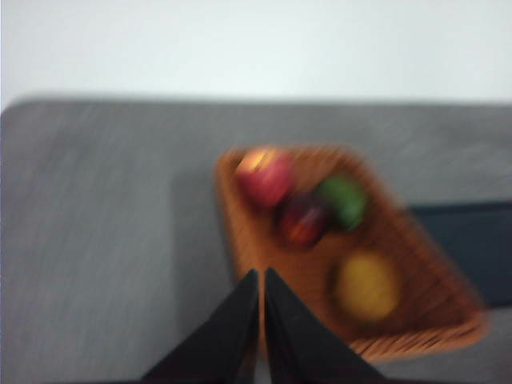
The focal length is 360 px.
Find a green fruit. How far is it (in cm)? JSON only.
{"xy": [346, 196], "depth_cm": 41.9}
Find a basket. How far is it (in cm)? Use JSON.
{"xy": [438, 316], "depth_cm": 33.1}
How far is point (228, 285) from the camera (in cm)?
37.8
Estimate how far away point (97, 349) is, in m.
0.315
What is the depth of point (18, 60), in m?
0.617
